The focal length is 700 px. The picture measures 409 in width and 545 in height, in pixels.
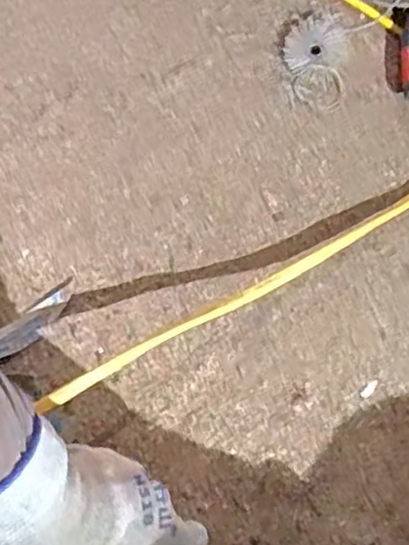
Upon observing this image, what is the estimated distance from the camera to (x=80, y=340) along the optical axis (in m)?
0.486

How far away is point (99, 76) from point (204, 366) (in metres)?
0.234

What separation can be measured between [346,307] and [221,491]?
0.151m

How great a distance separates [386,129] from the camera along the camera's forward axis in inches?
20.69

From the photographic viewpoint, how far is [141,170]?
0.514m

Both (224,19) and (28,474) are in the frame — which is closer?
(28,474)

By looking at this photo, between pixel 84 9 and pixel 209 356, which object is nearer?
pixel 209 356

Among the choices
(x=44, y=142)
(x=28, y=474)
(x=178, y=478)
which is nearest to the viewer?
(x=28, y=474)

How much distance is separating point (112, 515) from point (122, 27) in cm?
35.8

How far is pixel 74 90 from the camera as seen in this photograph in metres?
0.527

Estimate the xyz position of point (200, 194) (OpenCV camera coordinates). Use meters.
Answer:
(-0.003, -0.057, 0.512)

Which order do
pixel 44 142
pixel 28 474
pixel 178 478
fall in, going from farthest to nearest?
pixel 44 142 > pixel 178 478 > pixel 28 474

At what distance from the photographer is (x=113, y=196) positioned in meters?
0.509

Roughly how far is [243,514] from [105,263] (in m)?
0.192

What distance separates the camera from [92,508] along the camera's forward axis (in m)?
0.370

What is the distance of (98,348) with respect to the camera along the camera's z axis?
484 millimetres

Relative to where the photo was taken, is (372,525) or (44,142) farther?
(44,142)

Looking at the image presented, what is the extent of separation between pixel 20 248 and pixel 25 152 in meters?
0.072

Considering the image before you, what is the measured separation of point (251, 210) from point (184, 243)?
55mm

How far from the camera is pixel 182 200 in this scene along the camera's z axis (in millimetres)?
510

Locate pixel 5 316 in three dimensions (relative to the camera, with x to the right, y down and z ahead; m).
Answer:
(-0.138, 0.031, 0.493)

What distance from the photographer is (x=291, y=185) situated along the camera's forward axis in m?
0.513

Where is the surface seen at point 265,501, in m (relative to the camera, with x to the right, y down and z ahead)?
(0.040, 0.150, 0.464)
